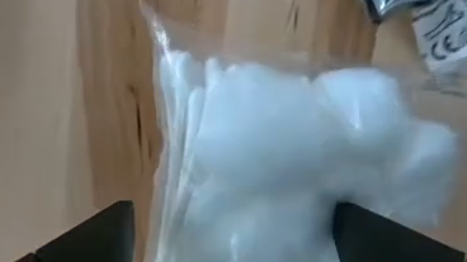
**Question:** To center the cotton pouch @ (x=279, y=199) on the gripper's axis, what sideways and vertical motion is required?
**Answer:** 1.0 cm to the right / 1.1 cm up

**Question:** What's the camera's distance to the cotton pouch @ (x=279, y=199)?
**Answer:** 10.1 cm

